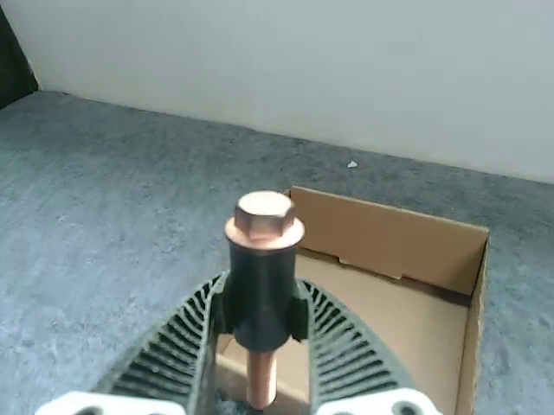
Of the box at column 389, row 238 and the black sleeve at column 260, row 298, which one is farther from the camera?
The box is further away.
Range to the copper bolt at column 264, row 218? (Unit: cm) No need to be exact.
Around 10cm.
Which object, pixel column 528, row 181 or pixel column 236, row 144, has more distance to the camera?
Pixel column 236, row 144.
Estimate how far the box at column 389, row 238 lies from pixel column 236, row 144 in the physical scene. (Unit: cm) No need to be exact.
About 25cm apart.
From the camera's point of view, is pixel column 477, row 219 or pixel column 379, row 326 farther away?
Pixel column 477, row 219 is further.
